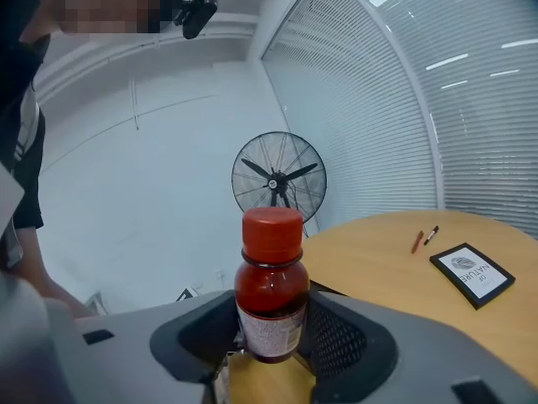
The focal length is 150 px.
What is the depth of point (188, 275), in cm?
134.6
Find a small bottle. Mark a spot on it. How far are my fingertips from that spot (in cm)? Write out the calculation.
Where the fingertips would meet: pixel (262, 289), depth: about 10.7 cm
Small bottle: pixel (272, 279), depth: about 8.4 cm
Forward = object depth - fingertip depth = 8.4 - 10.7 = -2.3 cm
Right of the fingertips: about 0.7 cm
Down from the fingertips: about -1.7 cm
Straight-line distance = sqrt(forward^2 + right^2 + down^2) = sqrt((-2.3)^2 + 0.7^2 + (-1.7)^2) = 2.9 cm
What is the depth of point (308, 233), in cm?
151.9
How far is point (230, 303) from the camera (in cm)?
9.4
